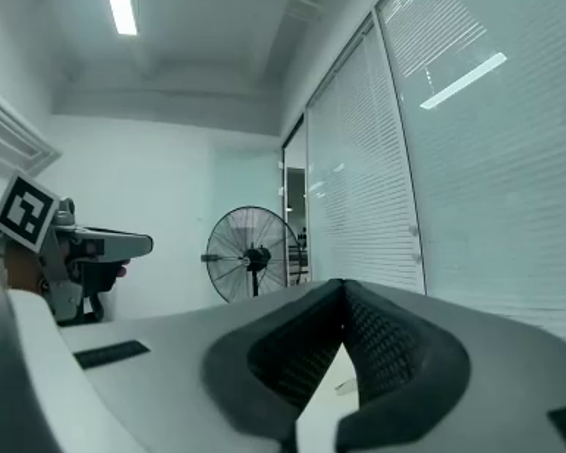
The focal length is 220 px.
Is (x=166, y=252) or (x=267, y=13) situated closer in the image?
(x=267, y=13)

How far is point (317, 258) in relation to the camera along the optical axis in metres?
1.636

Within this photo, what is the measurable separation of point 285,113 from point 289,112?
215 millimetres

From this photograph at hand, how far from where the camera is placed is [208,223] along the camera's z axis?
8.364 feet

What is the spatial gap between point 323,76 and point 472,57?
4.037ft

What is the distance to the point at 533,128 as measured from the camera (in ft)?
0.871

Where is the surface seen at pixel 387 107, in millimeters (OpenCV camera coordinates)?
(447, -518, 801)

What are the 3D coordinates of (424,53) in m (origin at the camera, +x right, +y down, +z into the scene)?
(0.502, -0.641, 0.542)

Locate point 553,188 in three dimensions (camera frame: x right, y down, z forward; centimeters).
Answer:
(57.5, -4.0, 25.1)

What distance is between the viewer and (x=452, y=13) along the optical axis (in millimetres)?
377

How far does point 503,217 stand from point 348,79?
1196 millimetres

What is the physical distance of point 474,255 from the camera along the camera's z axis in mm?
484

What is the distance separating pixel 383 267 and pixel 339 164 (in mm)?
673

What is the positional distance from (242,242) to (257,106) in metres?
1.895

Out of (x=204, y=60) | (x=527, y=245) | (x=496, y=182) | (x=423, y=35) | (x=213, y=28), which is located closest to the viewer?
(x=527, y=245)

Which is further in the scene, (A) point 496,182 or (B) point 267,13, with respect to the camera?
(B) point 267,13

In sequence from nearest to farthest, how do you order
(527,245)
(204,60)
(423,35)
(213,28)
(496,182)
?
(527,245)
(496,182)
(423,35)
(213,28)
(204,60)

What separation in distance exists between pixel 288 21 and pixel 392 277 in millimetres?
2647

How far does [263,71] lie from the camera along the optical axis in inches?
97.55

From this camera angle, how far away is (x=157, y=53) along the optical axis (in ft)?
7.665

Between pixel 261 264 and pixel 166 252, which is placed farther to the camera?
pixel 166 252

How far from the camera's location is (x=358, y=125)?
1046 millimetres

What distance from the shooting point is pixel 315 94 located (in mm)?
1595
